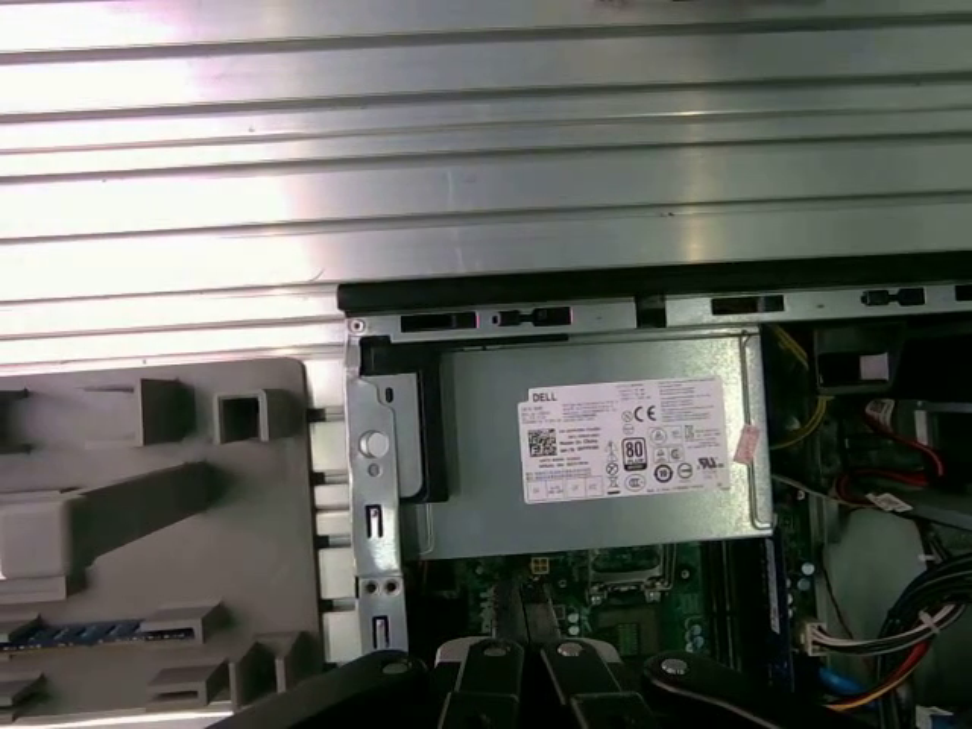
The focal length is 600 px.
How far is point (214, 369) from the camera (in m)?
0.373
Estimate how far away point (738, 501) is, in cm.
22.3
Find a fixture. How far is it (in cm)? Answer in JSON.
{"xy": [154, 518], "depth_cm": 30.9}
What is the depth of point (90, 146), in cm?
38.2
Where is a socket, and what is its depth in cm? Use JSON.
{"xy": [623, 570], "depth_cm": 35.9}
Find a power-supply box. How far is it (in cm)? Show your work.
Pixel: (593, 441)
Edges: (444, 451), (752, 431)
Apparent size = sqrt((752 - 444)**2 + (451 - 431)**2) = 309 px
Real size ~ 11.5 cm
Distance from the camera = focal length * real size / apparent size = 600 * 11.5 / 309 = 22.3 cm
